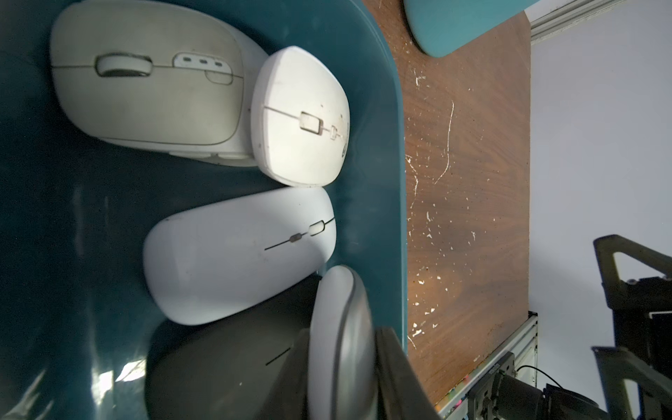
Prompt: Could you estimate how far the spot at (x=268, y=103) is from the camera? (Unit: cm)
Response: 8.8 cm.

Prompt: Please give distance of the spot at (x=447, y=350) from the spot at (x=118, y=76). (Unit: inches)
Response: 15.5 in.

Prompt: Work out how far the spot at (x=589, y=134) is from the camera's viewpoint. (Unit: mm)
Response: 535 mm.

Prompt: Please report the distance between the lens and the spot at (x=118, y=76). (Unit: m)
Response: 0.089 m.

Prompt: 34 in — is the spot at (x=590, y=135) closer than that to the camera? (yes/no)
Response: Yes.

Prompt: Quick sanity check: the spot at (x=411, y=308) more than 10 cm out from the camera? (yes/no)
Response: Yes.

